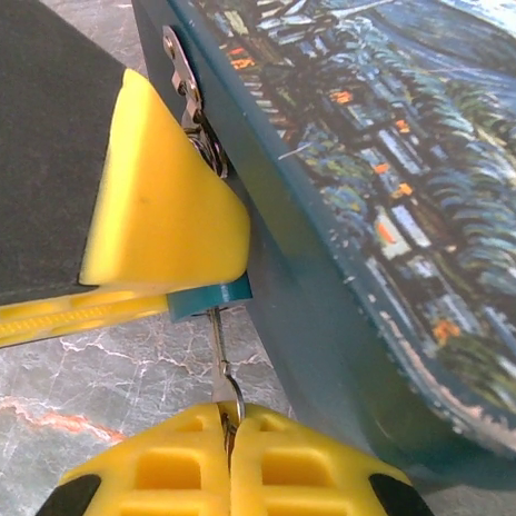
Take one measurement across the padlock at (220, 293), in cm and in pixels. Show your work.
True size ≈ 1.8 cm
Opposite edges: (169, 308), (249, 286)
Size in pixels = √((249 − 169)² + (308 − 286)²) = 83 px
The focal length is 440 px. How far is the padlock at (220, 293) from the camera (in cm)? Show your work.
Depth = focal length × true size ÷ size in pixels = 440 × 1.8 ÷ 83 = 9.5 cm
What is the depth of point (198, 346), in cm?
16.7
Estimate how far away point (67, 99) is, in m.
0.063
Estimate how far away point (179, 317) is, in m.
0.094
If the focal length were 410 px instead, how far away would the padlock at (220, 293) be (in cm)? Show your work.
Depth = focal length × true size ÷ size in pixels = 410 × 1.8 ÷ 83 = 8.9 cm
